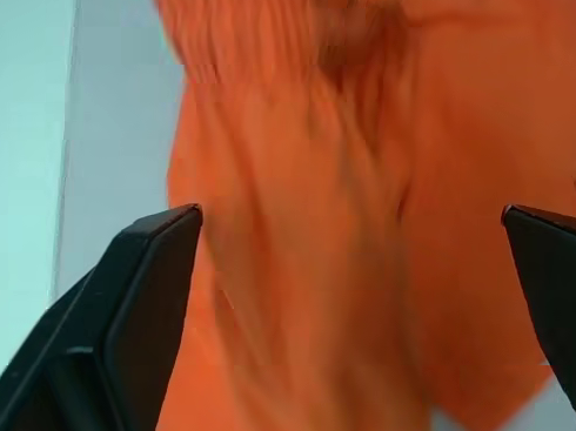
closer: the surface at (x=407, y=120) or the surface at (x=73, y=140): surface at (x=407, y=120)
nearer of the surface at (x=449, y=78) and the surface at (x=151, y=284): surface at (x=151, y=284)
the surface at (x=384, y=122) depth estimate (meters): 0.209
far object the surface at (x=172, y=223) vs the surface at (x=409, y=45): surface at (x=409, y=45)
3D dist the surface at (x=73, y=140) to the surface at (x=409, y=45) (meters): 0.266
